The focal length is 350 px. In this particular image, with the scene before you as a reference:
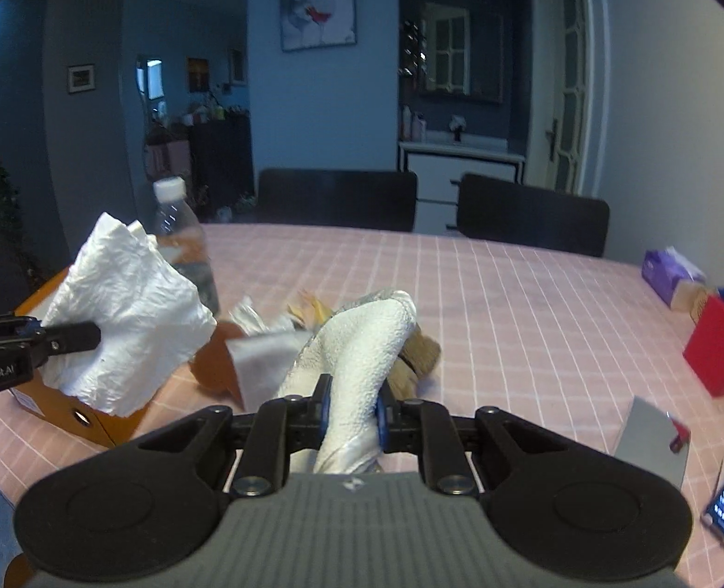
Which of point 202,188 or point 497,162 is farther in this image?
point 202,188

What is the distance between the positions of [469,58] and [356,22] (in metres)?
1.056

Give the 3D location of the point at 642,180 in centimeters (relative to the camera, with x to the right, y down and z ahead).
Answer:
(83.1, -34.4, 74.1)

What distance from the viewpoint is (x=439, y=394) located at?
37.6 centimetres

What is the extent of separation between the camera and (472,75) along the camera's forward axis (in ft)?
7.146

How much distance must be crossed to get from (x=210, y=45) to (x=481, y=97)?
2.920 m

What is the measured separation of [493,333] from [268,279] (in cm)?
38.7

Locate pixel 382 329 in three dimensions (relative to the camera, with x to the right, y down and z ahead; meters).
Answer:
(0.008, 0.014, 0.139)

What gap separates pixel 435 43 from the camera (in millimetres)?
2137

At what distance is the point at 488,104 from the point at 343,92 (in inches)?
43.63

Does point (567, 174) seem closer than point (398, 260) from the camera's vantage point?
No

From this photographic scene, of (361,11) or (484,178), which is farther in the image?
(361,11)

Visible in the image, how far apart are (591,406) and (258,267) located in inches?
23.49

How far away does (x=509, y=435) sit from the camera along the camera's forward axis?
0.246 ft

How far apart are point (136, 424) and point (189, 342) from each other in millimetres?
192

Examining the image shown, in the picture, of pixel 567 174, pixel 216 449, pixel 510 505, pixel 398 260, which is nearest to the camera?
pixel 510 505

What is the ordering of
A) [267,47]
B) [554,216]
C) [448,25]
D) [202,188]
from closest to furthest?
[554,216], [267,47], [448,25], [202,188]

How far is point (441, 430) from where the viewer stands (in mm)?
78

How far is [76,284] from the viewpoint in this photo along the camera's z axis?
0.163m

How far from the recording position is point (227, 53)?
3.165m

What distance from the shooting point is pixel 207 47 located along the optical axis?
2.793 m

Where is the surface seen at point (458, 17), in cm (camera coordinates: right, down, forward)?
(73.9, -211.4, 195.9)

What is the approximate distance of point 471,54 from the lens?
2.087 meters
